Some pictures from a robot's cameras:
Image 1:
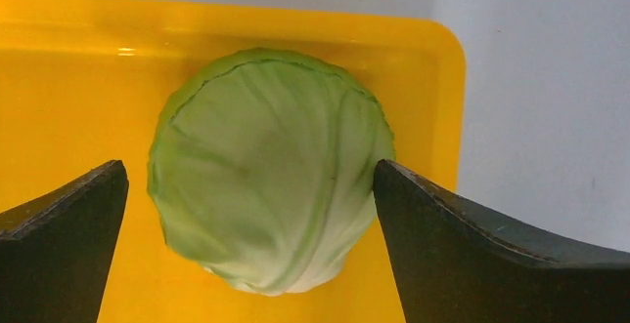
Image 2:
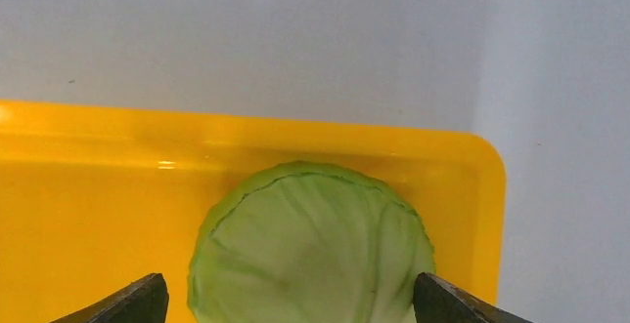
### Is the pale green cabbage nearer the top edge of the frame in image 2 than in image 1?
No

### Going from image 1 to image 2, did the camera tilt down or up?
Up

